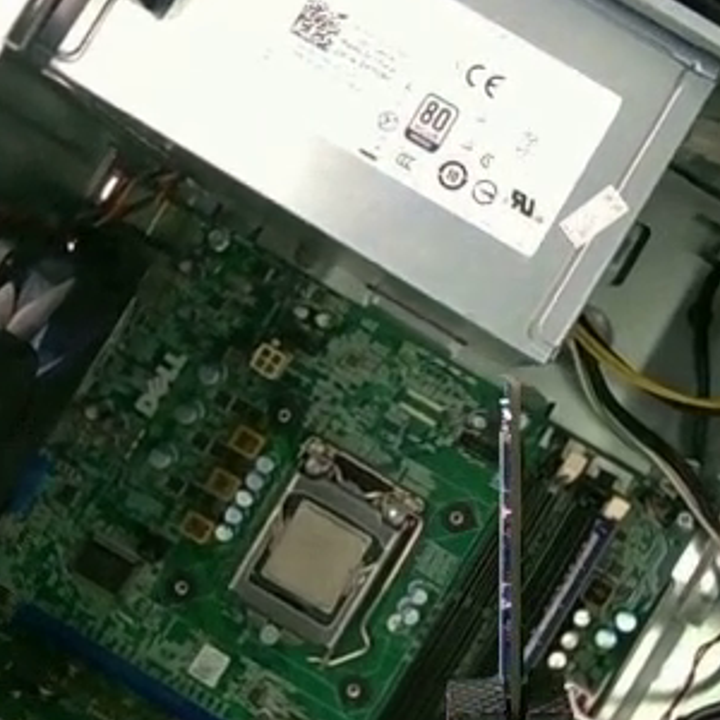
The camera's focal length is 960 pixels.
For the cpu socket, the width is 0.050 m.
